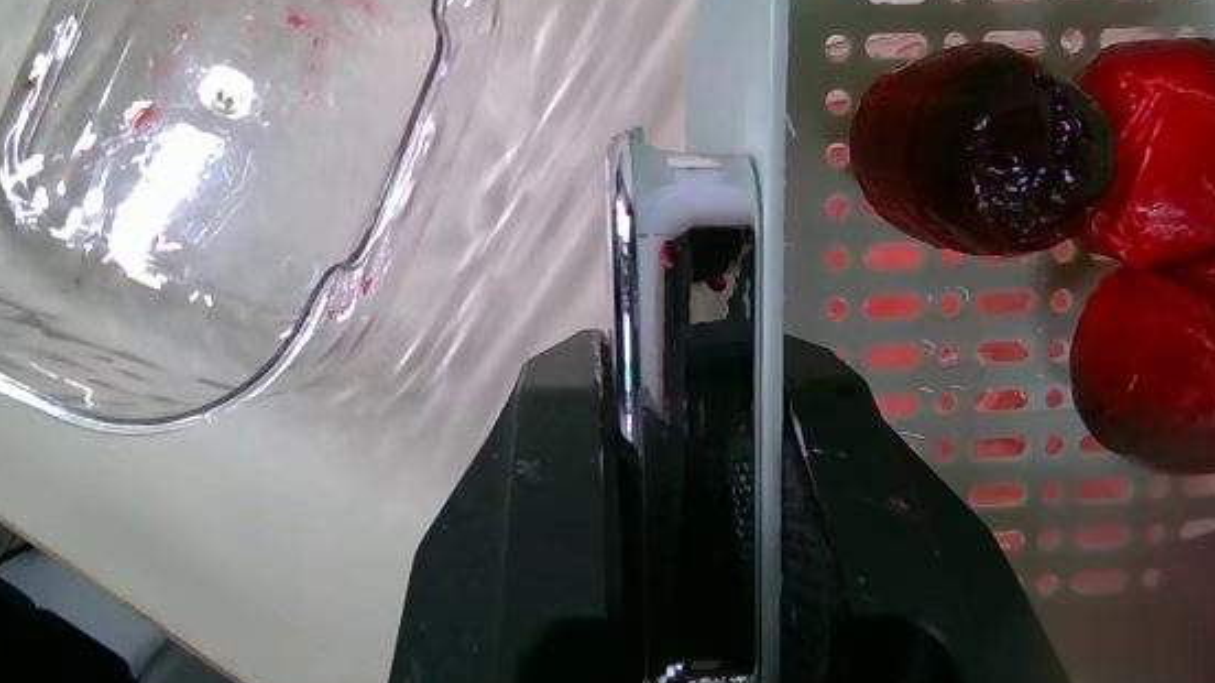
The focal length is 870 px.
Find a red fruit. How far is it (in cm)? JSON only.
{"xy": [1198, 111], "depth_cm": 11.7}
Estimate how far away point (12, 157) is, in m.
0.243
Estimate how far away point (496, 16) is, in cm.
23.5
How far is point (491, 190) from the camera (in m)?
0.233
